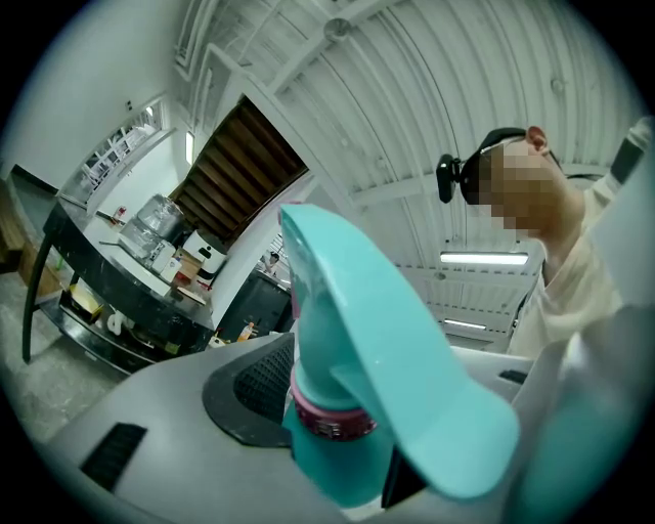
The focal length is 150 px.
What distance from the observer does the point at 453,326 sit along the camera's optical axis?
166.74 inches

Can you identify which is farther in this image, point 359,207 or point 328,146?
point 359,207

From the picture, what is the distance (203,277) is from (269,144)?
1.876 metres

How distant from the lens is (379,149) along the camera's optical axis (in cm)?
141.9

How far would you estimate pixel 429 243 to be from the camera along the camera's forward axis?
2206 mm

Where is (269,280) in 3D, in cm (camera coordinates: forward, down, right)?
(163.5, 24.0, -66.9)

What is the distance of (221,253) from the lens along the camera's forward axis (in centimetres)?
172.7

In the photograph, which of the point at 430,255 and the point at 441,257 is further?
the point at 430,255

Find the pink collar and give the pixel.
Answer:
[325, 415]

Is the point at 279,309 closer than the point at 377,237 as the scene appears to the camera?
Yes

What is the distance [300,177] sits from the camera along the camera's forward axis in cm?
224.6

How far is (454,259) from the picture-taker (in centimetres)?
171.7

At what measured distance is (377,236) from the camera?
2604 mm

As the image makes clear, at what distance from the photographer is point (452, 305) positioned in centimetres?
342.4

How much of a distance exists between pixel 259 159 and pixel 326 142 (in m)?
0.951

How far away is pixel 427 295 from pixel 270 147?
4556 millimetres

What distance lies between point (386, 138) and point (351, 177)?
706 mm

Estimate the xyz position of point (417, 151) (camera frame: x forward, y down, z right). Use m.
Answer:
(1.250, -1.081, 0.872)
